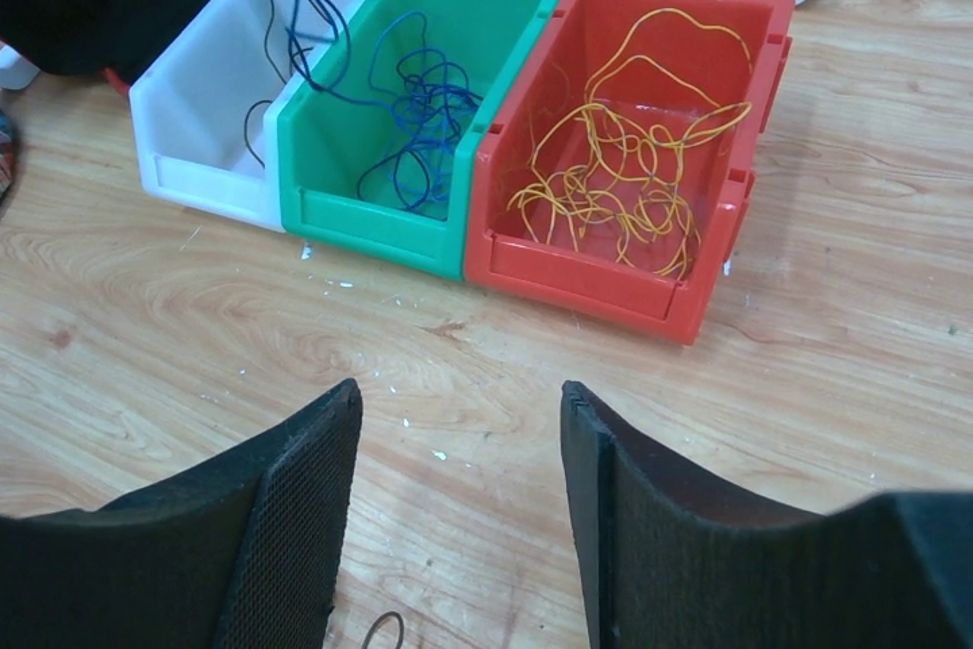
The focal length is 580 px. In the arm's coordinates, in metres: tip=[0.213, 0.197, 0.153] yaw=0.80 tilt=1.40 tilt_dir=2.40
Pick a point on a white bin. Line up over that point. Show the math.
White bin: pixel (210, 77)
Spot straight below the gripper: (531, 517)
Offset right in the image ≈ -0.202 m
Offset up in the image ≈ 0.287 m
Image right, in the arm's axes = (cos(yaw), sin(yaw)) = (cos(0.80), sin(0.80)) = (0.697, 0.717)
Image up, in the arm's axes = (-sin(yaw), cos(yaw)) = (-0.717, 0.697)
Move = offset right × image right + offset up × image up = -0.202 × (0.697, 0.717) + 0.287 × (-0.717, 0.697) = (-0.347, 0.055) m
Target = tip + move = (0.213, 0.197) + (-0.347, 0.055) = (-0.134, 0.252) m
Length of the move = √((-0.347)² + 0.055²) = 0.351 m
Lined up to begin with (within 0.02 m)? 0.351 ≥ 0.02, so no
